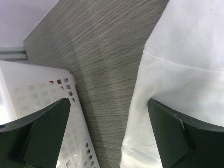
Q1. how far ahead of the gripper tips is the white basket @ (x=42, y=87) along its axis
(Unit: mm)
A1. 22 mm

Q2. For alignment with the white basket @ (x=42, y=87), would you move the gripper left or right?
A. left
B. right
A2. A

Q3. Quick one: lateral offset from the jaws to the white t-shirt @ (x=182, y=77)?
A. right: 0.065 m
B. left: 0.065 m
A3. A

